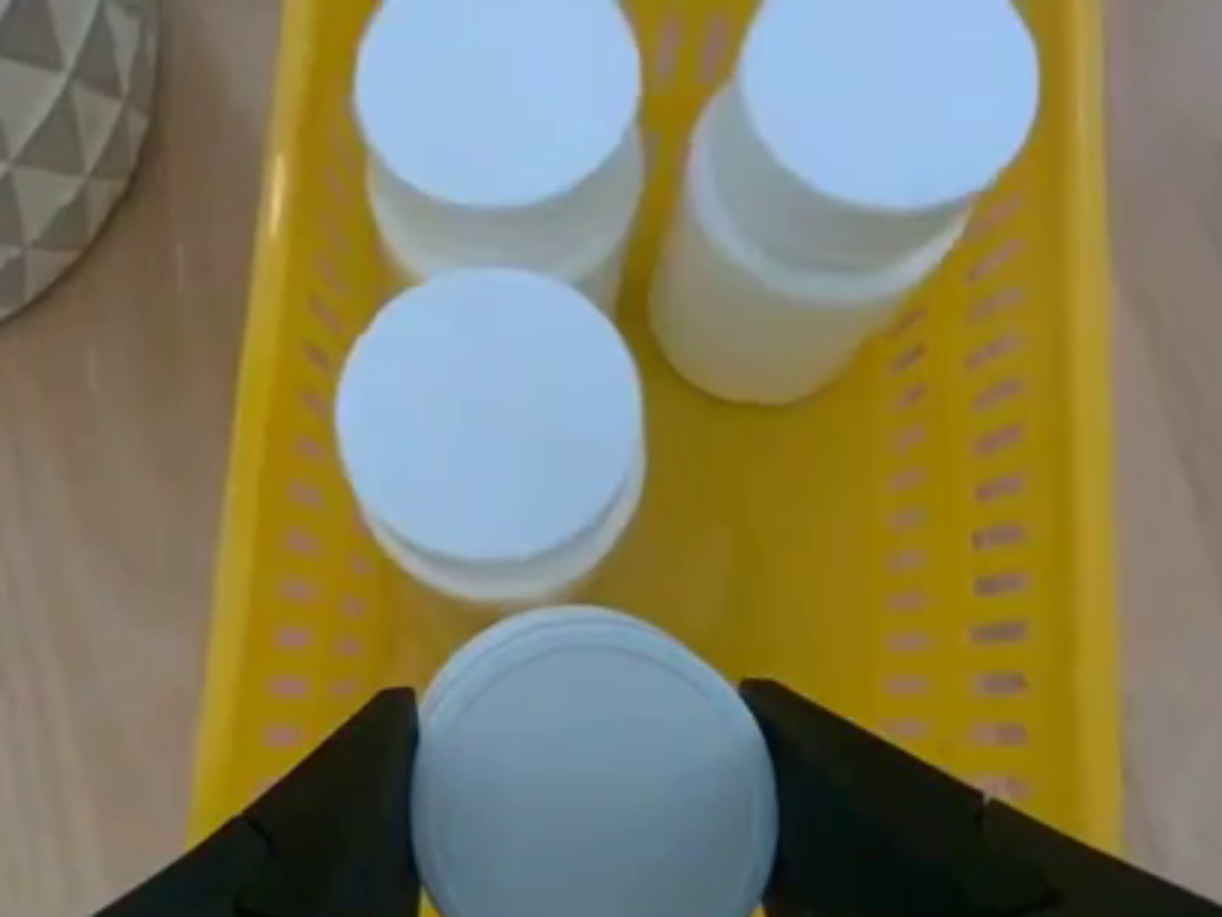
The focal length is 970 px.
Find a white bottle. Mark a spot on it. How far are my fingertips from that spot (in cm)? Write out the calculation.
Where the fingertips would meet: pixel (569, 716), depth: about 11.0 cm
White bottle: pixel (867, 120), depth: about 11.3 cm
Ahead = object depth - fingertip depth = 11.3 - 11.0 = 0.3 cm
Right of the fingertips: about 3.6 cm
Down from the fingertips: about -6.9 cm
Distance = sqrt(ahead^2 + right^2 + down^2) = sqrt(0.3^2 + 3.6^2 + (-6.9)^2) = 7.8 cm
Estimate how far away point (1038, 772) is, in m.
0.12
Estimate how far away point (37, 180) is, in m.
0.17
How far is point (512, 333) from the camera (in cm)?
11.0
